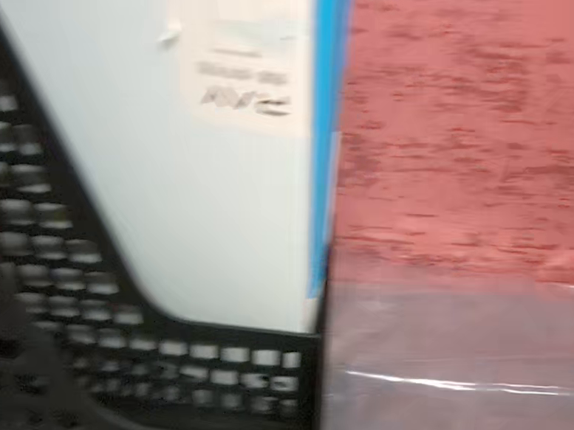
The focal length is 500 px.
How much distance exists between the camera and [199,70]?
0.23m

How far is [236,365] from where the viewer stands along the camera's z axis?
322 millimetres

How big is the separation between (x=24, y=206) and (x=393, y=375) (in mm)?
293

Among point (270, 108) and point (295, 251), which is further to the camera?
point (295, 251)

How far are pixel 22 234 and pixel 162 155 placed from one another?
0.11 meters

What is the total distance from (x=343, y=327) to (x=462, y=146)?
0.20 metres

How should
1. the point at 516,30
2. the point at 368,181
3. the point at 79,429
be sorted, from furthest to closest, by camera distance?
the point at 368,181
the point at 516,30
the point at 79,429

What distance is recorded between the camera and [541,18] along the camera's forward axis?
43.2cm

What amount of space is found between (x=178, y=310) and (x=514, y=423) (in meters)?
0.27

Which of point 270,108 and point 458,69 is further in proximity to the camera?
point 458,69

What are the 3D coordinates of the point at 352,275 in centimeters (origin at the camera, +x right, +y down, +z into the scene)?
(6.9, 6.2, 51.7)

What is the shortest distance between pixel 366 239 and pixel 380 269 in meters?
0.03

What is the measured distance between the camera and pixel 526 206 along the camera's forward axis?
50.6 cm

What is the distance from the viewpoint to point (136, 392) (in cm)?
34.3

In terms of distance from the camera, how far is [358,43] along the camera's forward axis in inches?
17.58

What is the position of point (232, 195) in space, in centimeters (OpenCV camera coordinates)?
(-2.8, -0.8, 26.1)

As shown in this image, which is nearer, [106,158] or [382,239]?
[106,158]

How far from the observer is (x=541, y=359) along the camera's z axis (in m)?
0.43

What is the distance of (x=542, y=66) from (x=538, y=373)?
25.1 centimetres

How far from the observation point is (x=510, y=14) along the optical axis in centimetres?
43.1

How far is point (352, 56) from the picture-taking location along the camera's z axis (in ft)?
1.48

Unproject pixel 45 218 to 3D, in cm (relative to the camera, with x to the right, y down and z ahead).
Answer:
(-13.8, 0.4, 29.3)

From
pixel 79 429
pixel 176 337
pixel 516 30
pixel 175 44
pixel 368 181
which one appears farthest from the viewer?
pixel 368 181
